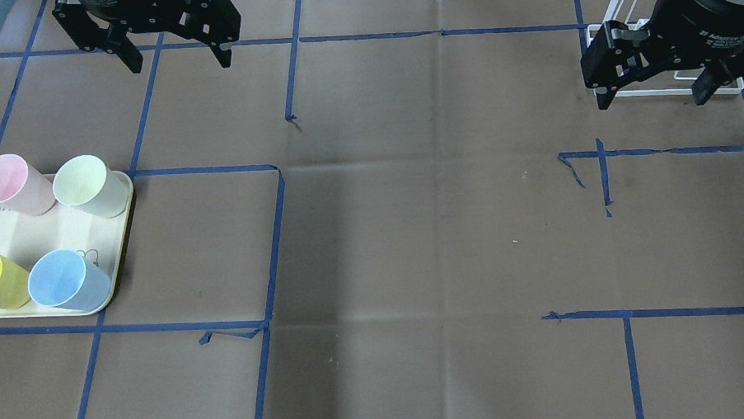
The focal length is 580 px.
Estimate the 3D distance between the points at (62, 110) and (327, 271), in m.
0.545
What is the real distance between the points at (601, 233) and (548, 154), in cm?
14.1
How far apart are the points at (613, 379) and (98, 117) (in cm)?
88.5
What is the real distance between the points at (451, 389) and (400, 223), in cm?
23.9
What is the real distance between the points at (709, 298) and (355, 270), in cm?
48.6
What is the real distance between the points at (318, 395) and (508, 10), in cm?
67.9
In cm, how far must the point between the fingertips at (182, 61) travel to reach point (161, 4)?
10.1
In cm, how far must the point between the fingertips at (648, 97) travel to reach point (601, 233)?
32.7
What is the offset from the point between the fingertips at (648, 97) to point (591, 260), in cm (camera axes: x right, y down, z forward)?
2.1, 19.5, 26.5
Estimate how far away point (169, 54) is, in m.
0.995
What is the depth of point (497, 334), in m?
0.774
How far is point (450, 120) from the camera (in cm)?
91.2
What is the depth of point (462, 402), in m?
0.740
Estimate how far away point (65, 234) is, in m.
0.866
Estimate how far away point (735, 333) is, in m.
0.758
